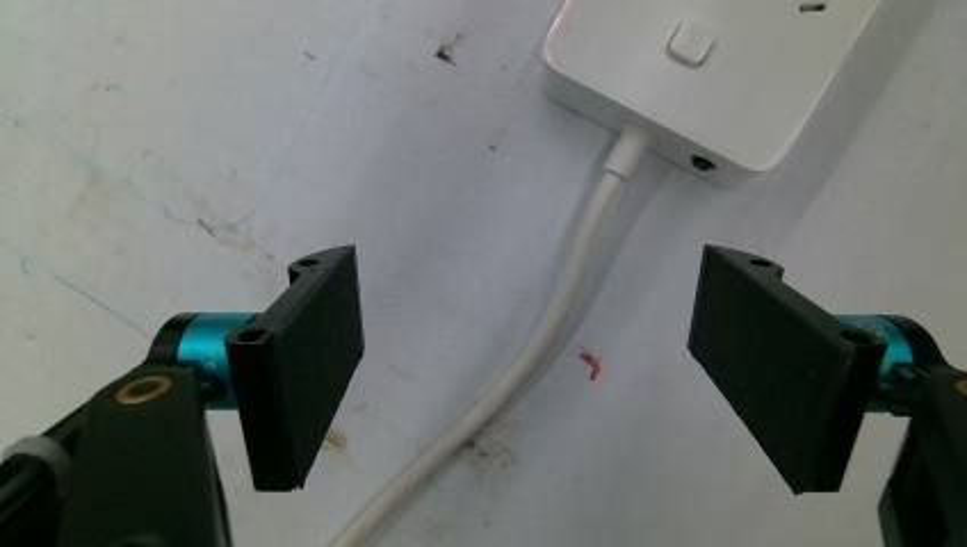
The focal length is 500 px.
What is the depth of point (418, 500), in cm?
20.2
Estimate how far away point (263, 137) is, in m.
0.211
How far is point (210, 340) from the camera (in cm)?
8.0
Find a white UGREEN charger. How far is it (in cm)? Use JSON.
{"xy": [717, 71], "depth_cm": 15.7}
